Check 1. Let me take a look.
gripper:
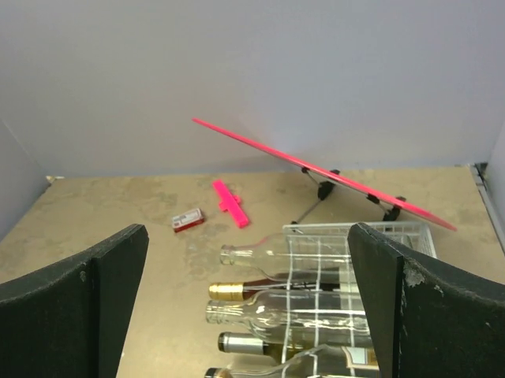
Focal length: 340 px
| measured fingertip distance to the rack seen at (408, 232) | 40.3 cm |
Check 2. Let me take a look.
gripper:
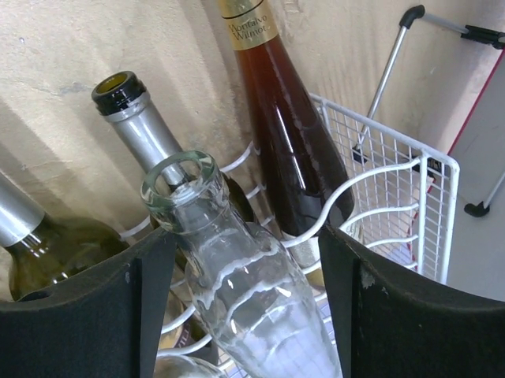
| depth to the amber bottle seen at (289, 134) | 24.2 cm |
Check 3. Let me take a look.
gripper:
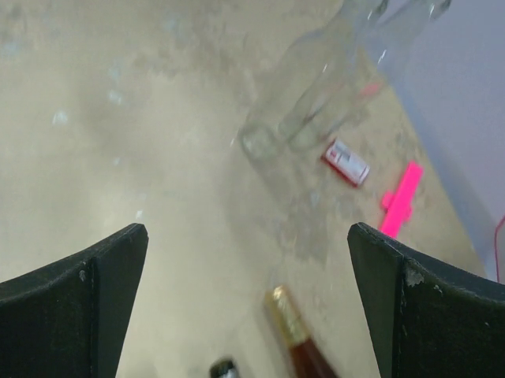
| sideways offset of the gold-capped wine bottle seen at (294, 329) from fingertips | right by 4.9 cm |
